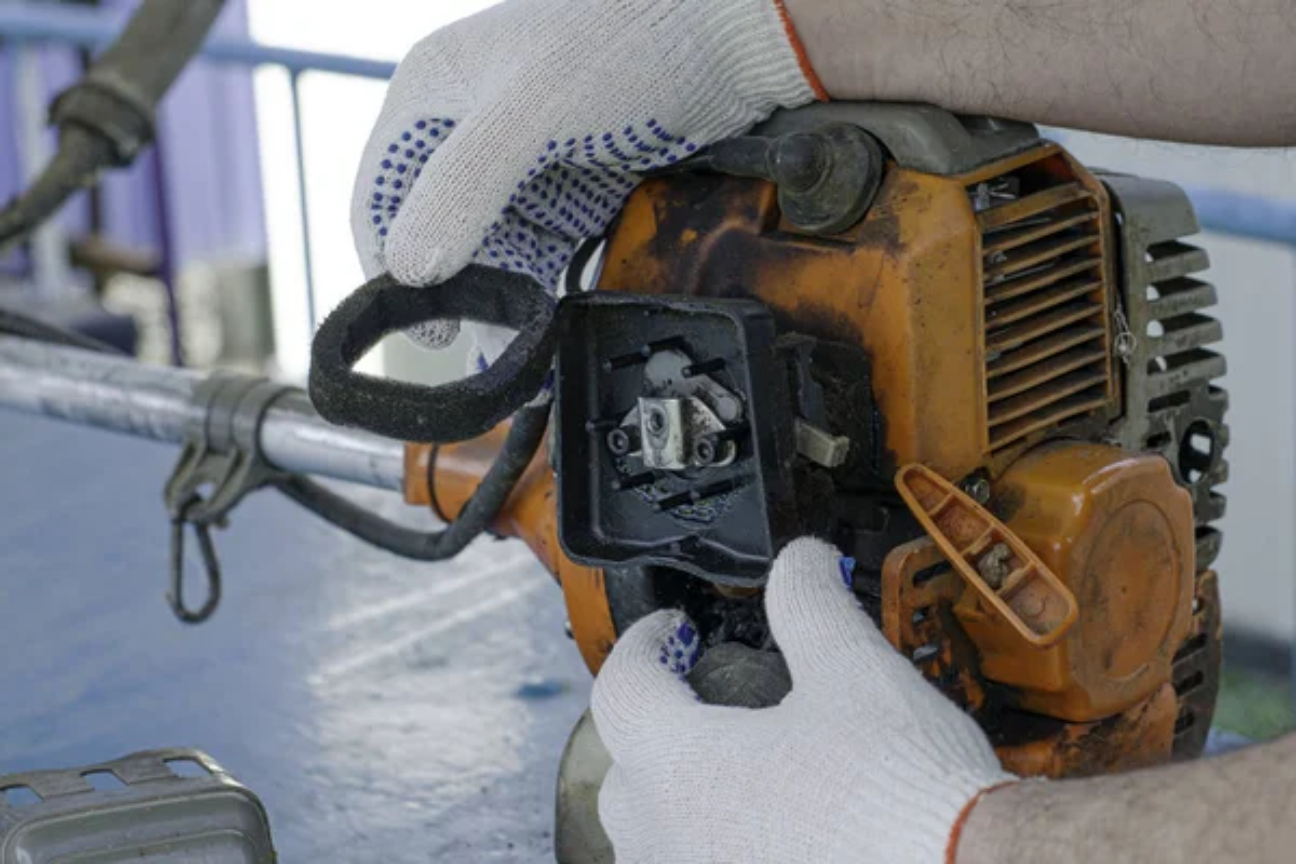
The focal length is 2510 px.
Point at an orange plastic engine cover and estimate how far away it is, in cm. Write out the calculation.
Pixel: (1104, 573)
Edge pixels: (1076, 720), (1111, 448)
Apparent span = sqrt((1111 - 1076)^2 + (720 - 448)^2) = 274 px
True span ≈ 9.4 cm
Distance = focal length * true span / apparent span = 2510 * 9.4 / 274 = 86.1 cm
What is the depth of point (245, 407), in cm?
113.1
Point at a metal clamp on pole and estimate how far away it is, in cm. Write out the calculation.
Pixel: (217, 474)
Edge pixels: (178, 616), (245, 376)
Apparent span = sqrt((245 - 178)^2 + (616 - 376)^2) = 249 px
True span ≈ 11.4 cm
Distance = focal length * true span / apparent span = 2510 * 11.4 / 249 = 114.9 cm
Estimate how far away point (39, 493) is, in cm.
144.7
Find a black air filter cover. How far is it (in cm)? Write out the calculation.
Pixel: (672, 435)
Edge pixels: (638, 297), (711, 579)
Apparent span = sqrt((711 - 638)^2 + (579 - 297)^2) = 291 px
True span ≈ 9.9 cm
Distance = focal length * true span / apparent span = 2510 * 9.9 / 291 = 85.4 cm
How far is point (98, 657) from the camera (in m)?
1.18
